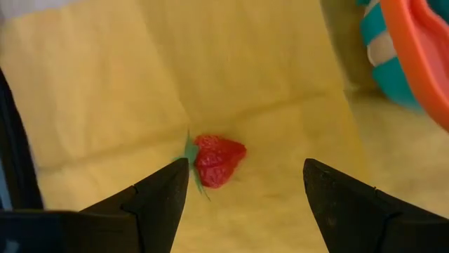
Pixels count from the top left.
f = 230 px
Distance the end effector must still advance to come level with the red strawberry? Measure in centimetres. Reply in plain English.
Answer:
2.8 centimeters more.
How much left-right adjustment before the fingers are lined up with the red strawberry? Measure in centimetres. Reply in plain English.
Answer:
My estimate is 1.3 centimeters left.
